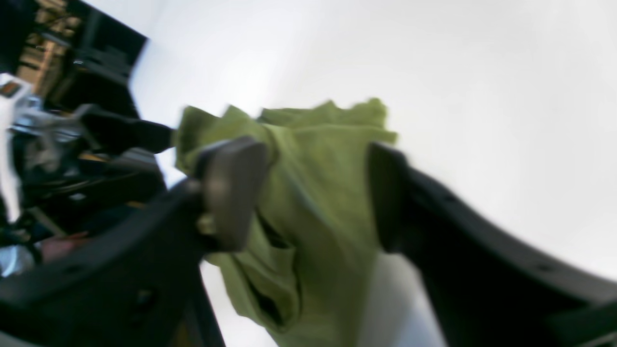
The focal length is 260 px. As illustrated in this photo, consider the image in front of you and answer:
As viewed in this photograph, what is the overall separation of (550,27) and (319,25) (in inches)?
9.26

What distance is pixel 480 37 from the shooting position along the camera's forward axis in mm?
213

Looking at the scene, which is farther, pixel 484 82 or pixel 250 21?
pixel 250 21

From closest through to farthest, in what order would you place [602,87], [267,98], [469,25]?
[602,87] < [469,25] < [267,98]

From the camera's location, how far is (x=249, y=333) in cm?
27.6

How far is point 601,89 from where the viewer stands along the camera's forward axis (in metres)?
0.160

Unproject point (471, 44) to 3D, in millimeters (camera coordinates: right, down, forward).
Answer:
(133, -107, 216)

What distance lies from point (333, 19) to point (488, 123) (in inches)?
8.86

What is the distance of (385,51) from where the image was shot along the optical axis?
266 millimetres

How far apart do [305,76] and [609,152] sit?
0.908ft

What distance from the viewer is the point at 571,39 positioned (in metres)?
0.176

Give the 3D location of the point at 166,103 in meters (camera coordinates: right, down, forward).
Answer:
(-0.324, -0.158, 0.596)

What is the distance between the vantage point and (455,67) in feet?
0.721

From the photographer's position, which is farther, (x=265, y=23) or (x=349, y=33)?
(x=265, y=23)

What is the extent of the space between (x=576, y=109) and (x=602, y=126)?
0.017m

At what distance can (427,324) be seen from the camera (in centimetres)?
18.6

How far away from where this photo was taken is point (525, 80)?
0.187 m

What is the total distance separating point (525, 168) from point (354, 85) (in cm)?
16.9

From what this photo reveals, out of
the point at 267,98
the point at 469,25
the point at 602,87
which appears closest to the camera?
the point at 602,87

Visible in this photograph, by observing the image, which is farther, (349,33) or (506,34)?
(349,33)

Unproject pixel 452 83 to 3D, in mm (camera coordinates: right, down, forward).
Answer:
(118, -75, 218)

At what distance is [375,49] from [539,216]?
206 millimetres

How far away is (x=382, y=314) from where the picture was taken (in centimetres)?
20.6
